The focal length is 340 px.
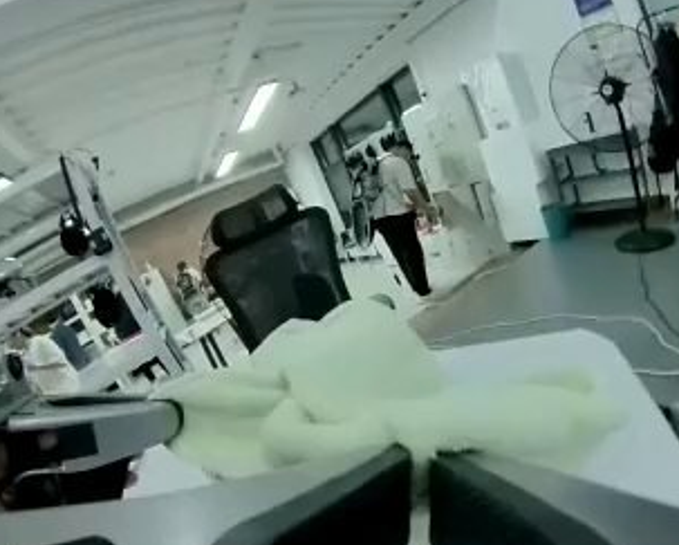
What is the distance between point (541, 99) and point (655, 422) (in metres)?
3.14

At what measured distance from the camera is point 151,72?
2.55 m

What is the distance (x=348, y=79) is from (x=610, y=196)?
11.961 feet

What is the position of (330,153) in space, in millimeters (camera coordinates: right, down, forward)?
(-190, -1980, 5589)

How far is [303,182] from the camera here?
5661 millimetres

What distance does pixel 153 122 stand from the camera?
11.252 ft

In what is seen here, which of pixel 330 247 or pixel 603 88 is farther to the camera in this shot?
pixel 603 88

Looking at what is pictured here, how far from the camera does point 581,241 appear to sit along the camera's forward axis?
2127mm

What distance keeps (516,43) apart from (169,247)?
537.3 cm

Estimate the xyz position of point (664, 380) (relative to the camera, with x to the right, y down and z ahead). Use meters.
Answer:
(1.068, 0.366, 0.772)

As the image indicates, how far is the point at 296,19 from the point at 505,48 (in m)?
1.84

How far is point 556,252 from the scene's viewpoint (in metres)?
2.17

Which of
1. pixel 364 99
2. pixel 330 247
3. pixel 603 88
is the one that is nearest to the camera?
pixel 330 247

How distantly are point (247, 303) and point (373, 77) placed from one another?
3837mm

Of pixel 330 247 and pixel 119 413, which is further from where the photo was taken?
pixel 330 247

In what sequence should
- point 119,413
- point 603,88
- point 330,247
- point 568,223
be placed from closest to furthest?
point 119,413, point 330,247, point 603,88, point 568,223

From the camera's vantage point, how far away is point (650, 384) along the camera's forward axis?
0.80 meters

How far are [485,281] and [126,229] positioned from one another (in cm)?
528.3

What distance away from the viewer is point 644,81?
160.1cm

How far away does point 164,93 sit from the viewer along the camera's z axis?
2981 millimetres

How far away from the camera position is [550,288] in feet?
5.80

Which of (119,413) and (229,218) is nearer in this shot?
(119,413)

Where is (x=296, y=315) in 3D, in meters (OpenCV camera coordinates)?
(-0.157, 0.154, 1.250)
